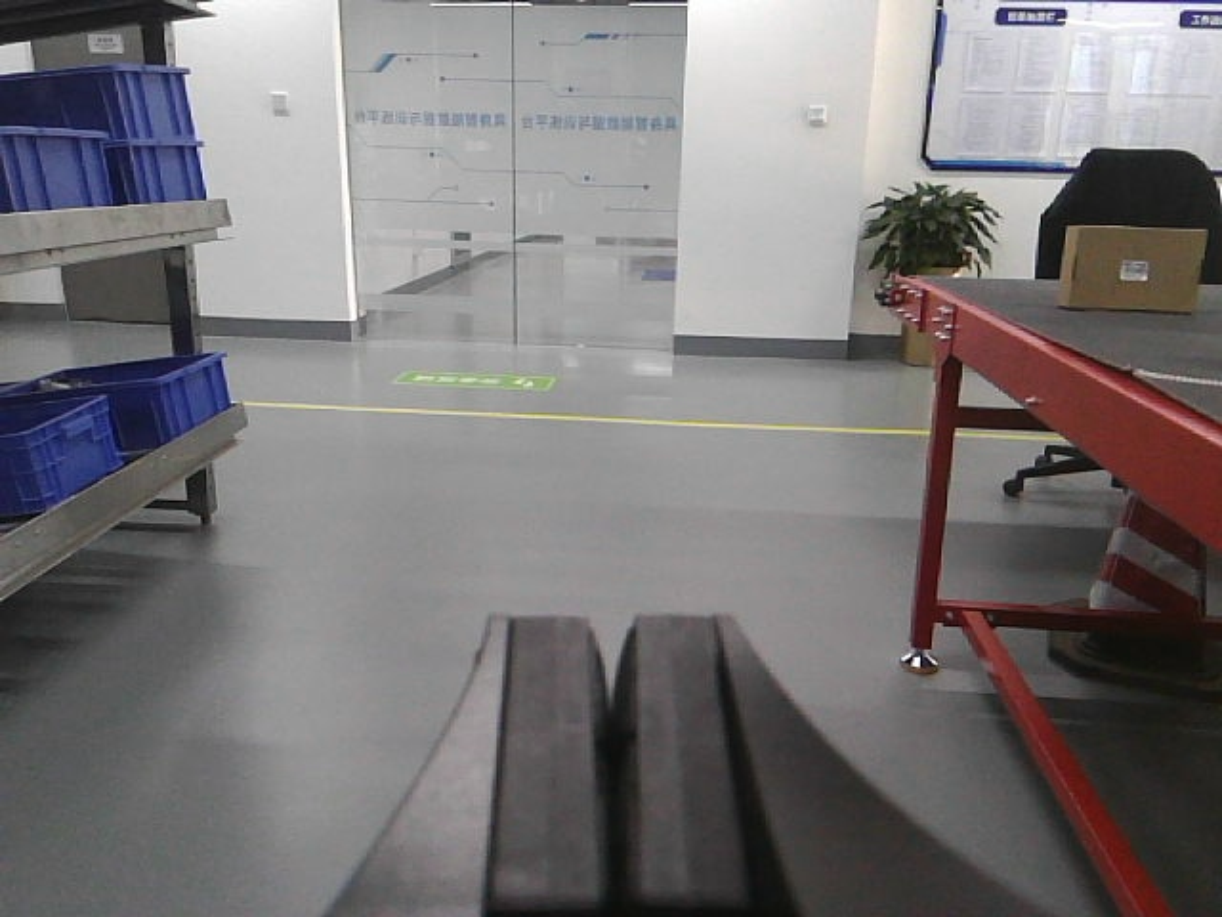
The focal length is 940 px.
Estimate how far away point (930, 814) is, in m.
1.50
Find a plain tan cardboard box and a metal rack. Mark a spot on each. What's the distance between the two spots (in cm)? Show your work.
Plain tan cardboard box: pixel (1138, 268), depth ≈ 175.5 cm
Metal rack: pixel (52, 237), depth ≈ 173.6 cm
Difference in the image plane ≈ 198.9 cm
Depth difference = 175.5 − 173.6 = 1.9 cm
Total distance = √(difference in the image plane² + depth difference²) = √(198.9² + 1.9²) = 198.9 cm
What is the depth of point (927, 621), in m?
1.95
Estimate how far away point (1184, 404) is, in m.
1.00
